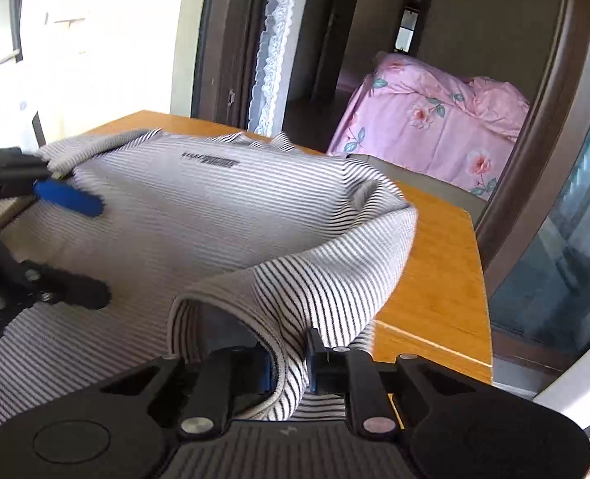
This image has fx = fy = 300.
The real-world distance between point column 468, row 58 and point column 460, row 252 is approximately 3070 millimeters.
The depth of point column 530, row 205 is 535 millimeters.
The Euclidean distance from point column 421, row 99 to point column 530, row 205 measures 655 millimeters.
